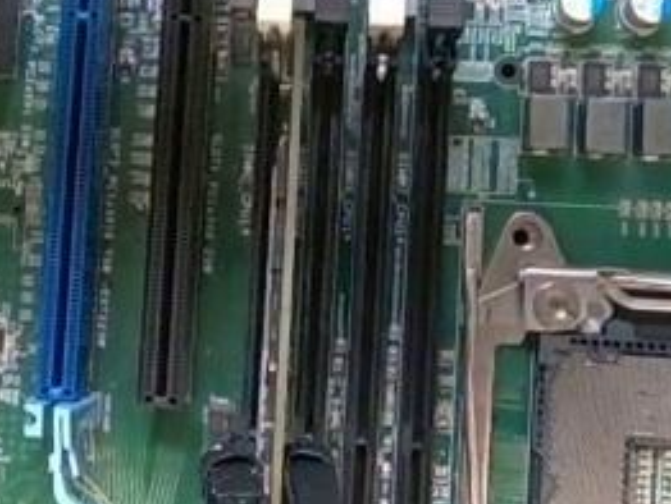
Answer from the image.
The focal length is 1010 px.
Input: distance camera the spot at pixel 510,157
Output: 20.2 centimeters
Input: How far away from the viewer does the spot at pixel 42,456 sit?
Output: 20.0 centimeters
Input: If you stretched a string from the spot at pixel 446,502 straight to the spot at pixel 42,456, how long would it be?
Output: 8.0 centimeters
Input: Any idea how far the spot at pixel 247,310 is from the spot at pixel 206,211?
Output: 2.1 centimeters
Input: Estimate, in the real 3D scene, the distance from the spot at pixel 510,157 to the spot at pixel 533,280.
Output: 2.4 centimeters
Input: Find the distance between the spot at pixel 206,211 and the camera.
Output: 20.1 centimeters
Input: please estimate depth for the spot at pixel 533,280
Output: 19.7 centimeters
